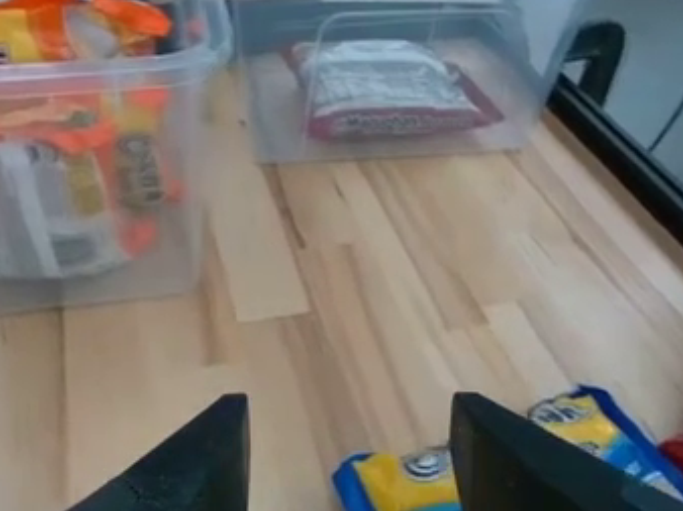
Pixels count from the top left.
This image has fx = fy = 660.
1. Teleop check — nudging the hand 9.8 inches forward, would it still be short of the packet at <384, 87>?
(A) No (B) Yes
(B)
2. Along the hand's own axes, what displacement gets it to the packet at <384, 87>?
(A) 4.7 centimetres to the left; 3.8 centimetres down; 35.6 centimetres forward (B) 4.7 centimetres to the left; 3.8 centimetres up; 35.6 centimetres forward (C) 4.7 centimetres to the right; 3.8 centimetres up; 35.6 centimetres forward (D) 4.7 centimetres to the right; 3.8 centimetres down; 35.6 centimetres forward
(C)
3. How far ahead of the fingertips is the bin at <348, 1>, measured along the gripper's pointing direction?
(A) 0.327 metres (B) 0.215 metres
(A)
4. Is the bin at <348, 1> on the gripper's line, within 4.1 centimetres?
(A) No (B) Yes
(A)
